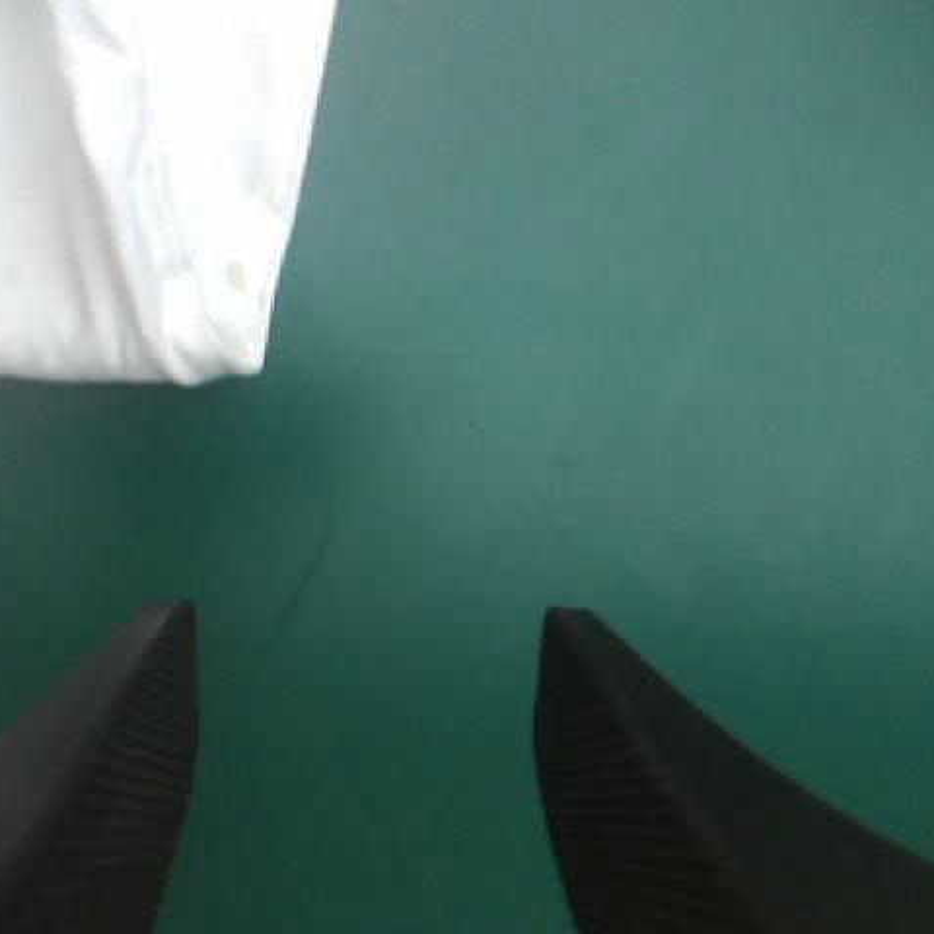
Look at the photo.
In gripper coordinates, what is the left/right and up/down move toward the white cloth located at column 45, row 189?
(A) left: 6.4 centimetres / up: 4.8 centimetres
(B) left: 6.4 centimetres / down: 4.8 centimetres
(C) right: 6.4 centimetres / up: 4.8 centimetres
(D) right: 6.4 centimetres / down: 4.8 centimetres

A

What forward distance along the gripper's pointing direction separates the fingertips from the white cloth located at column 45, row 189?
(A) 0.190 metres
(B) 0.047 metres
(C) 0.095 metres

C

